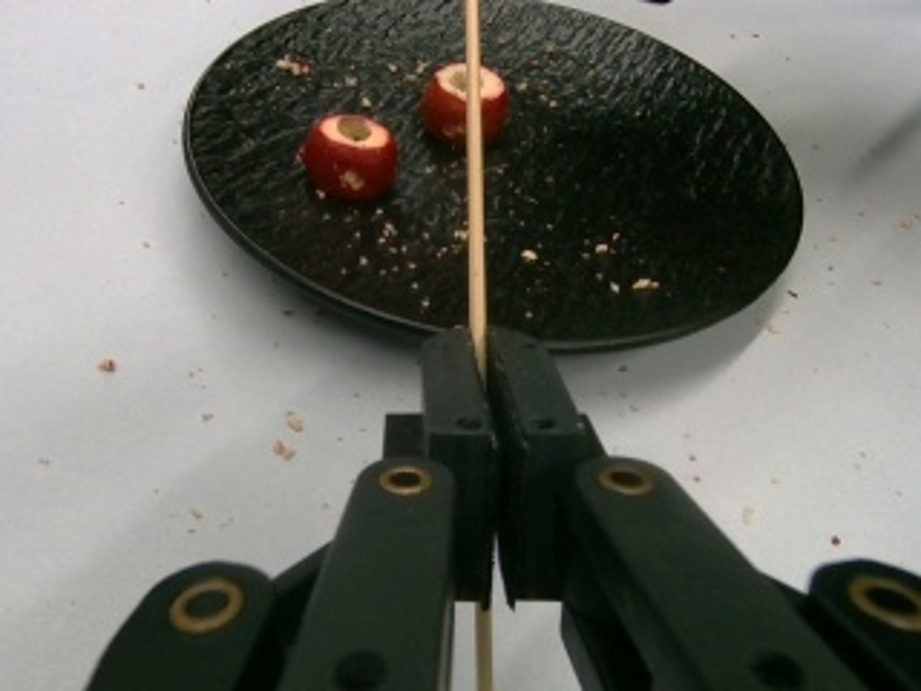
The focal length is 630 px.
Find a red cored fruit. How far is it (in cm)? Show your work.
Pixel: (349, 151)
Edge pixels: (300, 158), (395, 158)
Size in pixels = 395 - 300 = 95 px
True size ~ 3.0 cm
Depth = focal length * true size / size in pixels = 630 * 3.0 / 95 = 19.9 cm
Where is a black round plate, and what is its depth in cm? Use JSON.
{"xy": [646, 208], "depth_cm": 21.2}
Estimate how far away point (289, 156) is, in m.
0.208
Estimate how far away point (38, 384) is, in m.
0.160
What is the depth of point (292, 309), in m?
0.183
